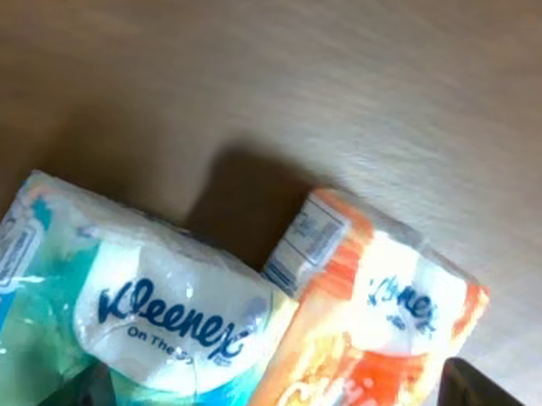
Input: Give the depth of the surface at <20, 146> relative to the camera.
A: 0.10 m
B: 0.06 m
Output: A
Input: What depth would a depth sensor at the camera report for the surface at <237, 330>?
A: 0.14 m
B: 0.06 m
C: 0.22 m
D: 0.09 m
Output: D
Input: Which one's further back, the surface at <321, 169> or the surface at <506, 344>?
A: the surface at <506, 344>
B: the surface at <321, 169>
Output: A
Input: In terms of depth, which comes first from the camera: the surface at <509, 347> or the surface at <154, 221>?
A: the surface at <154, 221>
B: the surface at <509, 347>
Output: A
